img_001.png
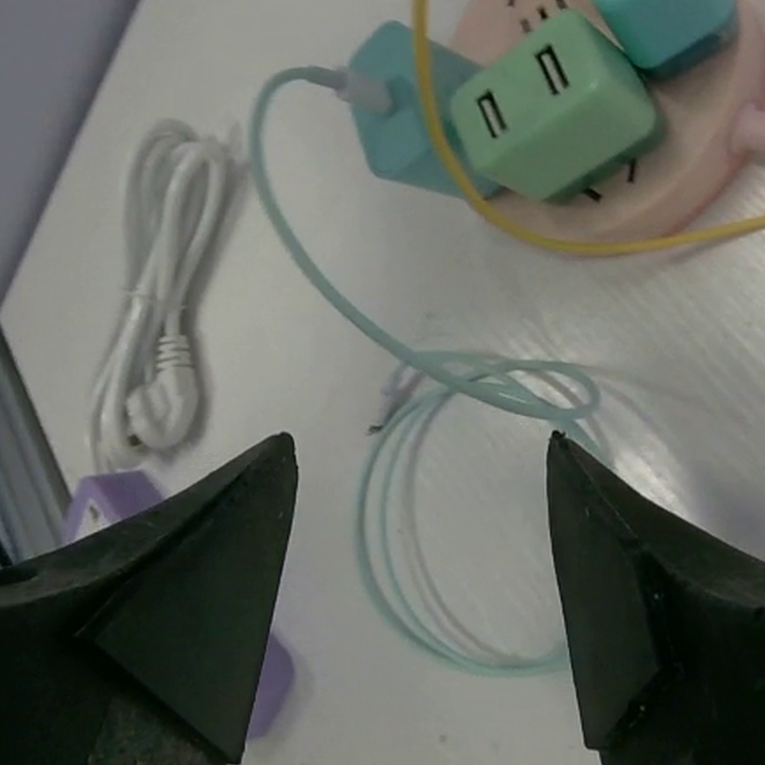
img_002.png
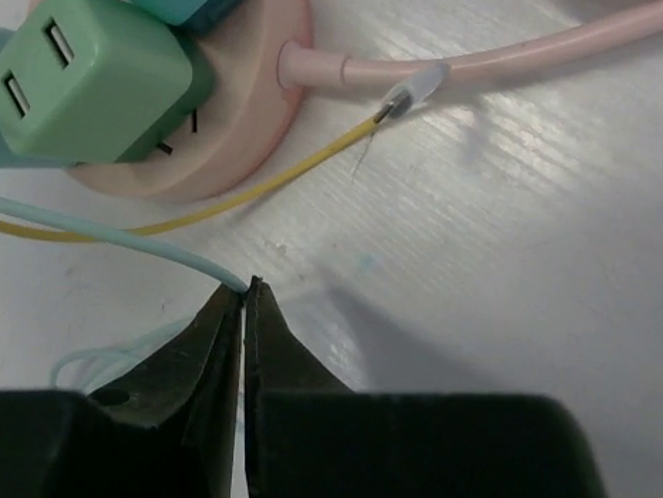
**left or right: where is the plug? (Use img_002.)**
left

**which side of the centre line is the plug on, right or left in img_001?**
right

